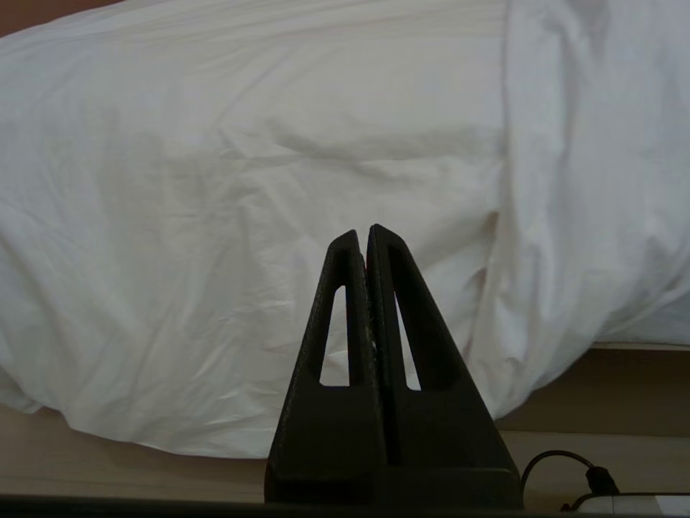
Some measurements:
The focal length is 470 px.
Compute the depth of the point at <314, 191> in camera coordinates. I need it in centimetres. About 43.5 cm from the camera.
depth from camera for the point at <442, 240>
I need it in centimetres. Close to 41.3 cm.
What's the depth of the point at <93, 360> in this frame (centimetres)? That's 46.4 cm.
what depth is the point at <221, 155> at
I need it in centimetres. Roughly 42.9 cm from the viewpoint.
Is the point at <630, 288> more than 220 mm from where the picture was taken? yes
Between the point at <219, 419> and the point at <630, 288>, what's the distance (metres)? Around 0.407 m, point to point.
